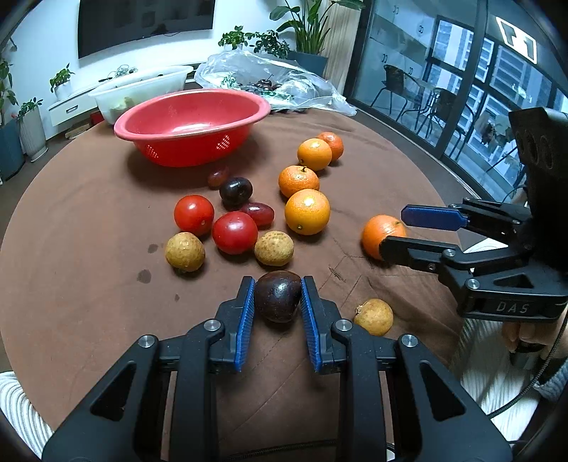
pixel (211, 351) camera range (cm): 7
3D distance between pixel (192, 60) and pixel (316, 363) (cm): 243
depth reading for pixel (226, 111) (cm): 30
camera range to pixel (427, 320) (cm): 14
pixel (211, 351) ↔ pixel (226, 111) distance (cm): 33
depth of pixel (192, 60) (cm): 158
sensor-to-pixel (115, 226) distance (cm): 16
